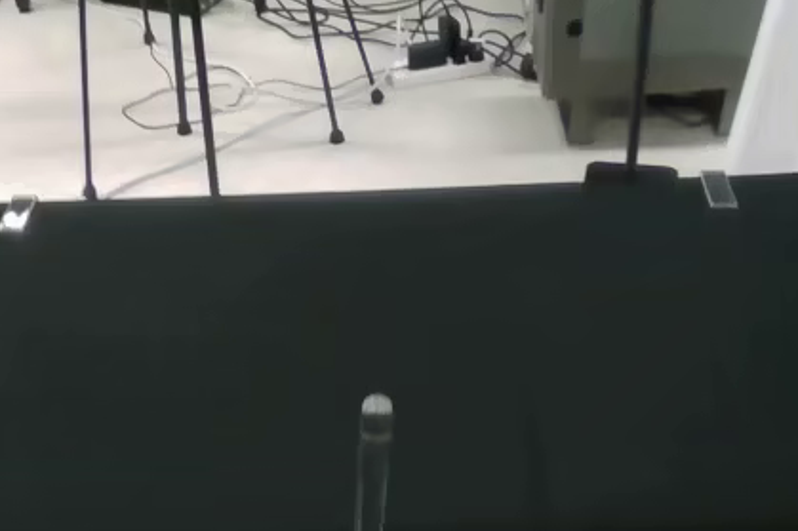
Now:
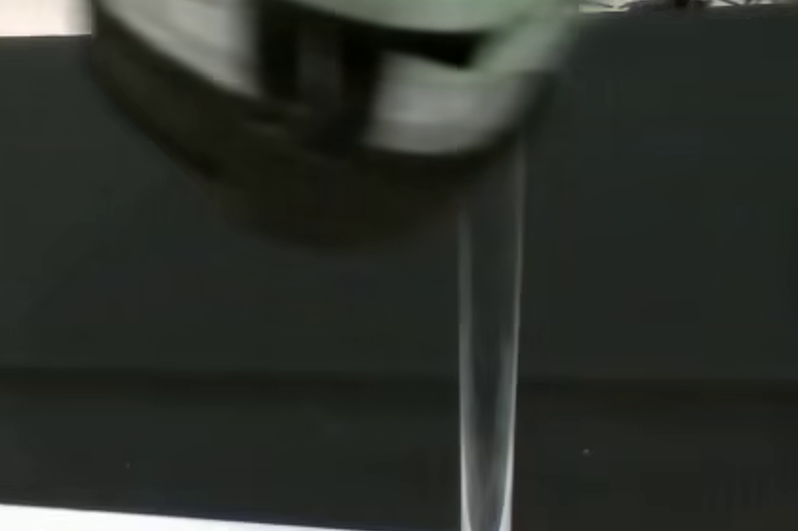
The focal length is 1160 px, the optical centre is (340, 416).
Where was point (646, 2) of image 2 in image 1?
[423, 46]
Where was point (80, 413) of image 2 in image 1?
out of view
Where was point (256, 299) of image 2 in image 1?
[149, 468]
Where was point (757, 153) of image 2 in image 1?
[499, 329]
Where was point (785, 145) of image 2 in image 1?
[518, 322]
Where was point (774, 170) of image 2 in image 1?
[510, 345]
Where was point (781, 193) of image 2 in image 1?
[515, 365]
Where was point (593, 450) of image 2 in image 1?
out of view
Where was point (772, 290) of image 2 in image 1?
[509, 447]
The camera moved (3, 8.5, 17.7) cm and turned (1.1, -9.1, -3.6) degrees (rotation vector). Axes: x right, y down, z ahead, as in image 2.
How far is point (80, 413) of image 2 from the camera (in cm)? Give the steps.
Match in image 1: out of view, so can't triangulate
Depth ≈ 42.6 cm
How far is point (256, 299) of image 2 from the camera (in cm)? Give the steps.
Match in image 1: (149, 468)
Lens distortion: small
Without the rotation = (149, 468) rotated by (-1.1, 9.1, 3.6) degrees = (331, 483)
Disparity in y = 483 - 299 = 184 px
Pixels from centre = 483 - 416 = 67 px
Depth = (focal length × move down - pixels from centre × move ahead) / disparity = (1160 × 8.5 - 67 × 17.7) / 184 = (9860 - 1185.9) / 184 = 8674.1 / 184 = 47.1 cm
